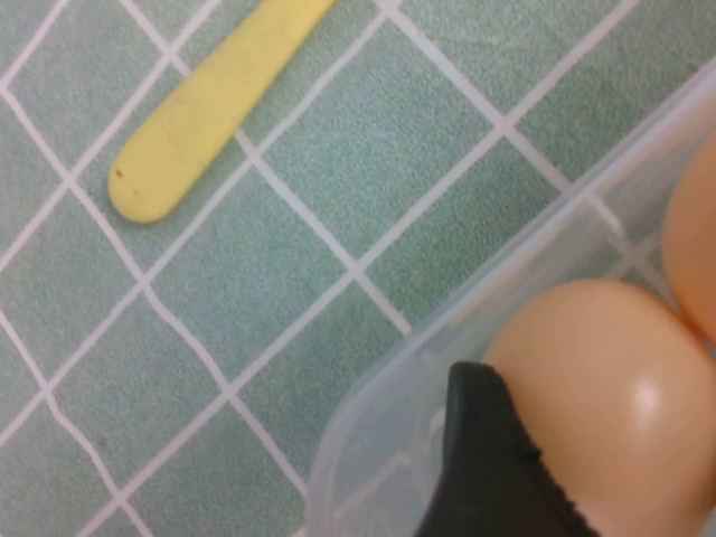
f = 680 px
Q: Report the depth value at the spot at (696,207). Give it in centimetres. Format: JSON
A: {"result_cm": 10.8}
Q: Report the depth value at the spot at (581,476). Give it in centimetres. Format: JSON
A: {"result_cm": 10.6}
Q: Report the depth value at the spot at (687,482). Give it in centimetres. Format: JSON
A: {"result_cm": 10.7}
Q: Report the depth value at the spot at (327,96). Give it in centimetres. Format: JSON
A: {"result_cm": 17.4}
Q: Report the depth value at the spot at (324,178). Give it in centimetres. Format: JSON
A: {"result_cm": 17.4}
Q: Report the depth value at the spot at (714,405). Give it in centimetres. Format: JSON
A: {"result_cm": 11.1}
